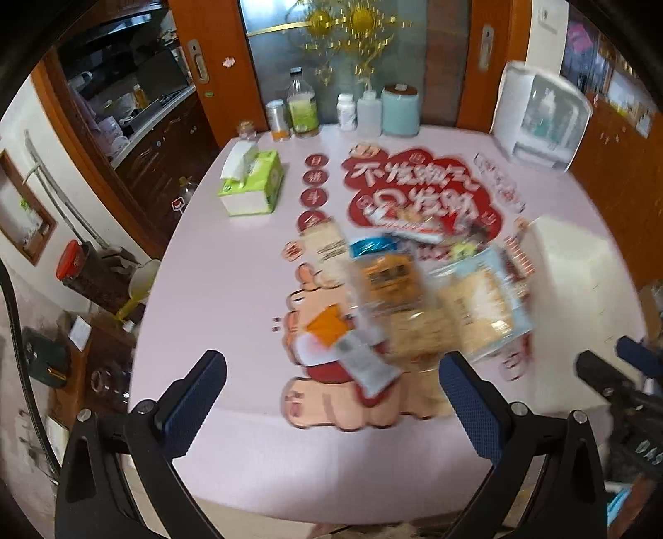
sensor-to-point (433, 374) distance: 0.303 metres
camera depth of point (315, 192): 0.491 metres
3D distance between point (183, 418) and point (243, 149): 0.477 metres
